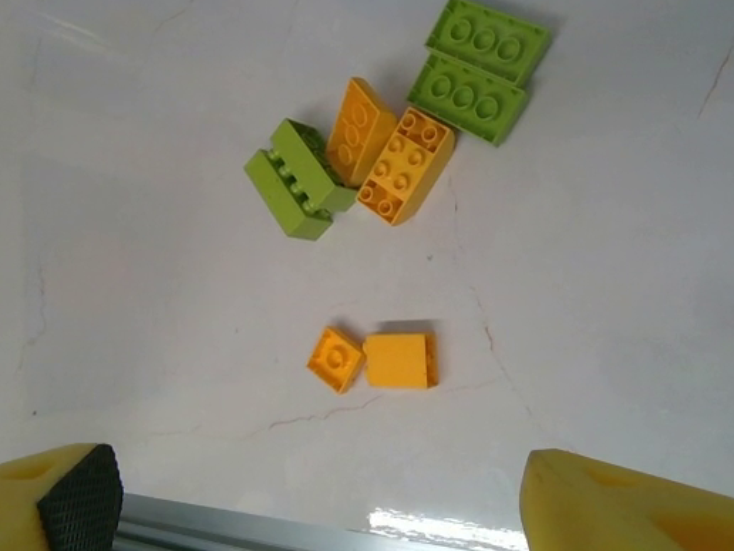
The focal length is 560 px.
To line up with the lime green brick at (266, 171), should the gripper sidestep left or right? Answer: left
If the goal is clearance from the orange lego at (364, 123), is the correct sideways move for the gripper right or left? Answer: left
